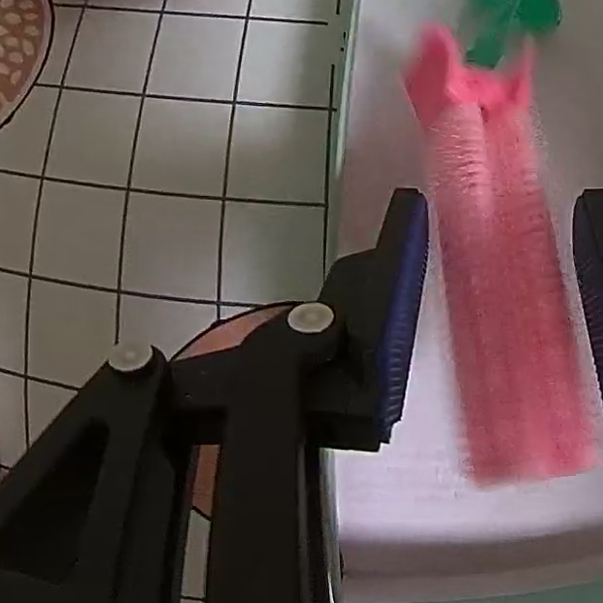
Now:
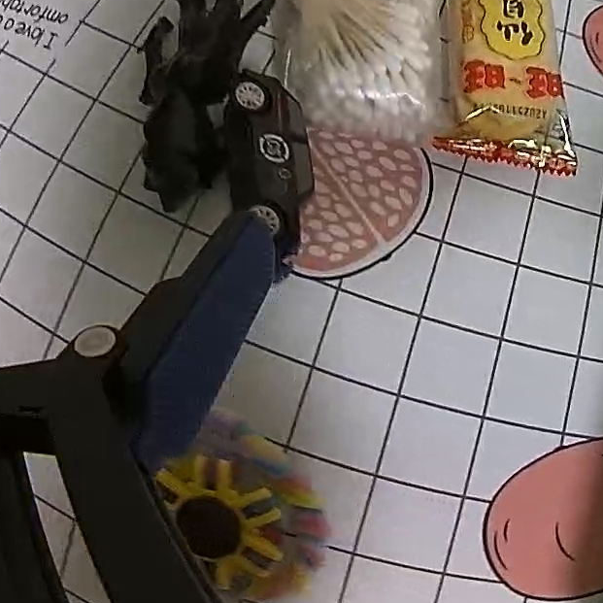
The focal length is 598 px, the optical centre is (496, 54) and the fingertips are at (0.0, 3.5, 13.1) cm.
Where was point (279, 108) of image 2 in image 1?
out of view
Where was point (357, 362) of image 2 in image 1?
out of view
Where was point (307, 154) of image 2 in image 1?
out of view
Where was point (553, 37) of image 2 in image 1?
out of view
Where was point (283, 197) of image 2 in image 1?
out of view
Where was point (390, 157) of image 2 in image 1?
[16, 10]
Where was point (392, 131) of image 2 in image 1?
out of view
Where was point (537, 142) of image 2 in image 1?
out of view
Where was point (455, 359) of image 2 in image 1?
[82, 223]
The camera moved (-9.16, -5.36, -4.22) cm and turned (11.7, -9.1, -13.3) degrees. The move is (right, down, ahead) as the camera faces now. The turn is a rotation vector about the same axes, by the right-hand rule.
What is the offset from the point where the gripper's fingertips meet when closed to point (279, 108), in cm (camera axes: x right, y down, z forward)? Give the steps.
Same point in image 1: out of view, so can't triangulate
Depth by eye ≈ 19.0 cm
Right of the camera ≈ -7.2 cm
Down from the camera ≈ 1.8 cm
From the fingertips = (right, down, depth) − fingertips = (-7.2, 1.8, 19.0) − (0.0, 3.5, 13.1) = (-7.2, -1.7, 5.9) cm
Would the fingertips close on that exact spot? no
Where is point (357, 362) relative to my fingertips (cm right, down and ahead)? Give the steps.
Same point in image 1: out of view, so can't triangulate
Depth by eye ≈ 17.3 cm
Right of the camera ≈ -4.5 cm
Down from the camera ≈ 10.1 cm
From the fingertips = (right, down, depth) − fingertips = (-4.5, 10.1, 17.3) − (0.0, 3.5, 13.1) = (-4.5, 6.6, 4.2) cm
Would the fingertips close on that exact spot? no
